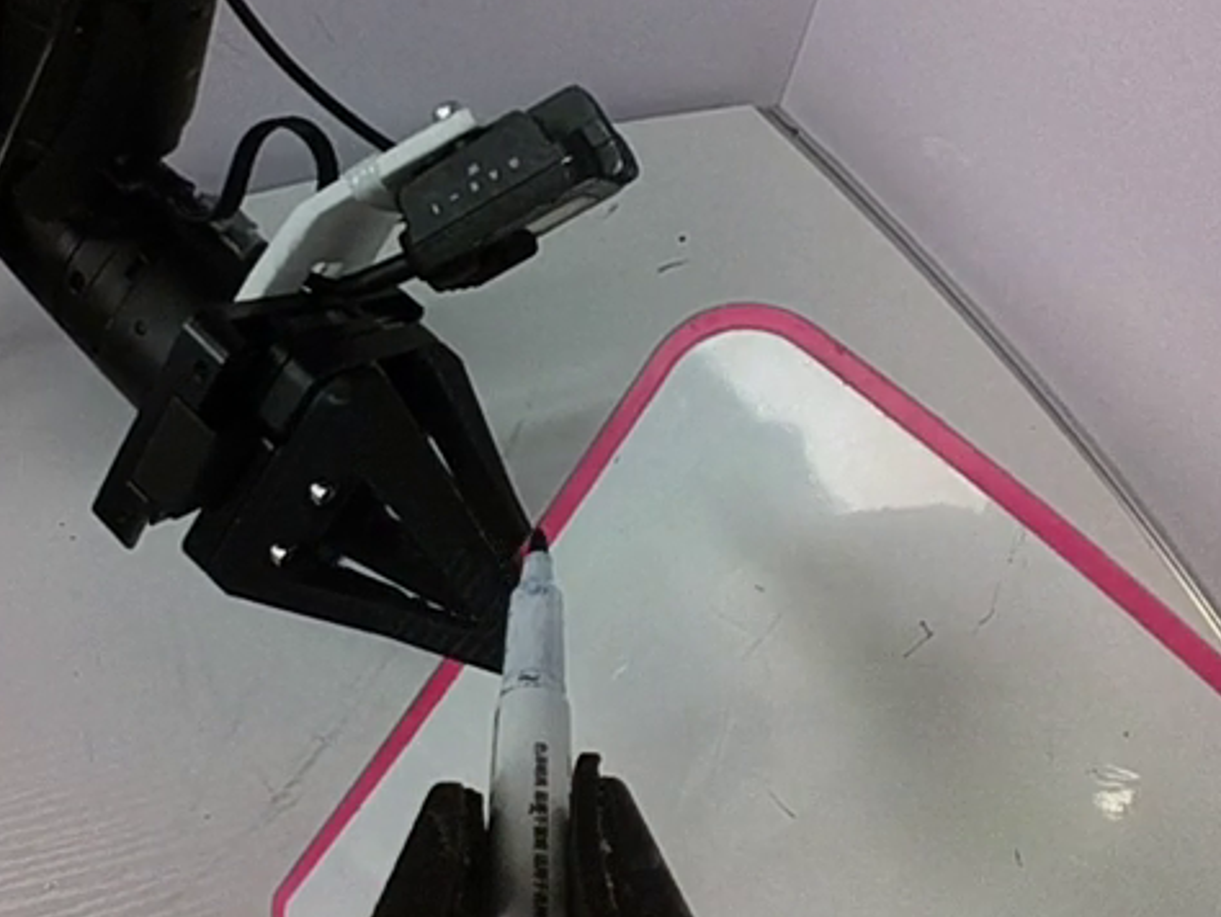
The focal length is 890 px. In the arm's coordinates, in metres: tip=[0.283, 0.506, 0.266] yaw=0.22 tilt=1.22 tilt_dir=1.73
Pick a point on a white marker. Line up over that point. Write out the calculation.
White marker: pixel (534, 745)
Where the gripper would land: (541, 814)
Offset right in the image ≈ 0.000 m
Offset up in the image ≈ 0.007 m
Image right, in the arm's axes = (cos(yaw), sin(yaw)) = (cos(0.22), sin(0.22)) = (0.976, 0.218)
Image up, in the arm's axes = (-sin(yaw), cos(yaw)) = (-0.218, 0.976)
Move = offset right × image right + offset up × image up = 0.000 × (0.976, 0.218) + 0.007 × (-0.218, 0.976) = (-0.002, 0.007) m
Target = tip + move = (0.283, 0.506) + (-0.002, 0.007) = (0.281, 0.513) m
Distance to move = √((-0.002)² + 0.007²) = 0.007 m
Lined up before moving (within 0.02 m)? 0.007 < 0.02, so yes
